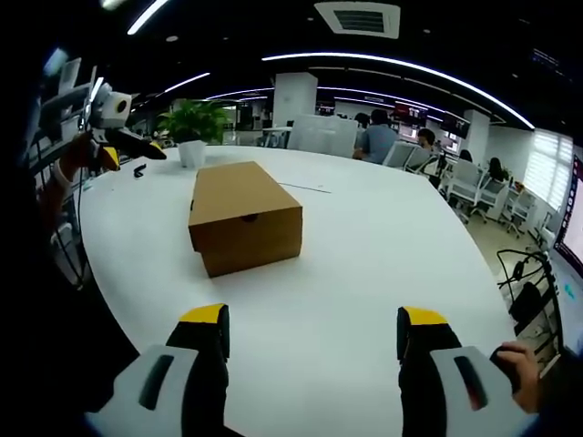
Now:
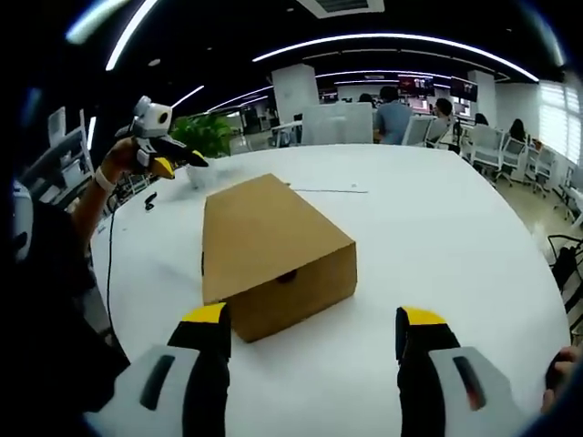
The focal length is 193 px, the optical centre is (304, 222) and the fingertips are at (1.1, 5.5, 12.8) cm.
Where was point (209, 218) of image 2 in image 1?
[201, 181]
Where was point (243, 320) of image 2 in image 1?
[207, 253]
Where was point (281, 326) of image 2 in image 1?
[238, 267]
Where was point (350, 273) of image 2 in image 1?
[296, 232]
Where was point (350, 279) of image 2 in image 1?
[296, 238]
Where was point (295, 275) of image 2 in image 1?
[256, 218]
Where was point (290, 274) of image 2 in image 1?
[252, 216]
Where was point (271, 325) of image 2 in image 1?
[229, 262]
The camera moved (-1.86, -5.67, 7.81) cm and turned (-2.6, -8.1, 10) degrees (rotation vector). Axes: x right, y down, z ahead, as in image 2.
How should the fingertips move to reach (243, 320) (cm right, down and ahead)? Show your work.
Same point in image 1: (207, 253)
Lens distortion: too large to triangulate
Estimated depth ≈ 16.9 cm
Right of the camera ≈ -6.1 cm
Down from the camera ≈ 9.9 cm
Offset = (right, down, depth) - fingertips = (-6.1, 9.9, 16.9) - (1.1, 5.5, 12.8) = (-7.2, 4.4, 4.1) cm
Between the fingers? no
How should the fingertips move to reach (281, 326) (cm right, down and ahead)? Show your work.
Same point in image 1: (238, 267)
Lens distortion: too large to triangulate
Estimated depth ≈ 20.1 cm
Right of the camera ≈ -2.7 cm
Down from the camera ≈ 12.1 cm
Offset = (right, down, depth) - fingertips = (-2.7, 12.1, 20.1) - (1.1, 5.5, 12.8) = (-3.8, 6.6, 7.3) cm
Between the fingers? no
